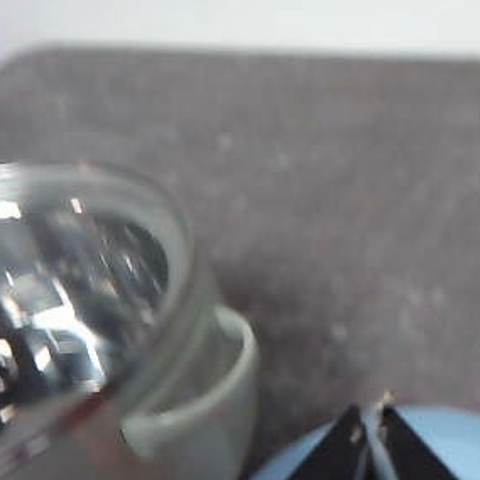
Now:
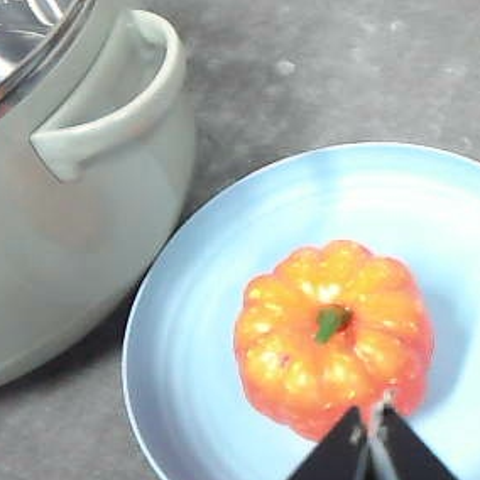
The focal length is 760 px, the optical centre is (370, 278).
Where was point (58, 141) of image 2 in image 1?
[144, 429]
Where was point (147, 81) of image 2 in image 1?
[225, 369]
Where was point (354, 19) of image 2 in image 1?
[400, 290]
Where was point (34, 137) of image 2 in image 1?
[123, 424]
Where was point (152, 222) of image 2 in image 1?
out of view
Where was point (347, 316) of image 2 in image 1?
out of view
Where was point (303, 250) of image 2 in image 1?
out of view
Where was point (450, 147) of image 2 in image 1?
out of view
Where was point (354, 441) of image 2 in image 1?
on the gripper
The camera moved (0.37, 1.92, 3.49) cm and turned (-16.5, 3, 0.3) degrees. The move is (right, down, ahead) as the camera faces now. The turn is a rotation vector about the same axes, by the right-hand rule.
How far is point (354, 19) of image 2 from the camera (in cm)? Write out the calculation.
Match in image 1: (400, 290)
Lens distortion: small
Without the rotation = (400, 290) rotated by (16.5, -3, -0.3) degrees = (360, 66)
Parallax in y = 66 - 19 = 47 px
Pixels from centre = 66 - 278 = -212 px
Depth = (focal length * move down - pixels from centre * move ahead) / parallax = (760 * 1.92 - (-212) * 3.49) / 47 = (1459.2 - (-739.88)) / 47 = 2199.08 / 47 = 46.8 cm
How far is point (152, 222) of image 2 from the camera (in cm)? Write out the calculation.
Match in image 1: out of view, so can't triangulate
Depth ~ 33.5 cm
